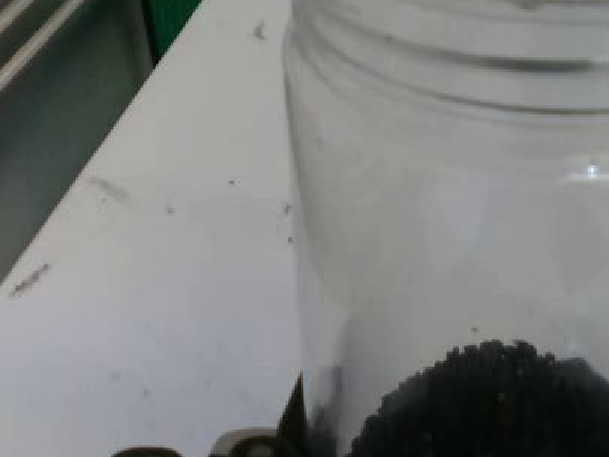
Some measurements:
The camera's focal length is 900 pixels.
(1) hey which is further back, point x=29, y=288 or point x=212, y=435
Solution: point x=29, y=288
(2) Next, the distance between point x=236, y=84 and point x=179, y=222. [millimeters]
Solution: roughly 96 millimetres
(3) How far is point x=221, y=369 away from point x=29, y=288? [millimeters]
Solution: roughly 85 millimetres
(4) How long would a straight line from point x=24, y=27 to point x=99, y=174 be? [millimeters]
Solution: roughly 223 millimetres
(5) For this image, is the camera closer to point x=236, y=84 or not, when compared with point x=179, y=222?
Solution: no
(6) How far away from the viewer does point x=99, y=174 sit? [millimeters]
Solution: roughly 380 millimetres
(7) Order point x=221, y=369 and point x=24, y=27 by distance to the camera: which is closest?
Solution: point x=221, y=369
